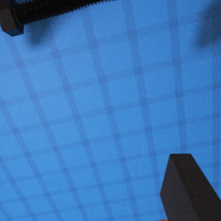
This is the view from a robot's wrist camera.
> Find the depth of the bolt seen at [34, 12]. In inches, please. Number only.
5.3
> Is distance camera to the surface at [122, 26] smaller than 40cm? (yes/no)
yes
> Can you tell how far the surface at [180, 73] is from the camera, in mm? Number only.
177
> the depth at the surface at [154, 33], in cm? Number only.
16.0
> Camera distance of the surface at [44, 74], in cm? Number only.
16.8
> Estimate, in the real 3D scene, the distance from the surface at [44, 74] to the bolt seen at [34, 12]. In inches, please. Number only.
1.8
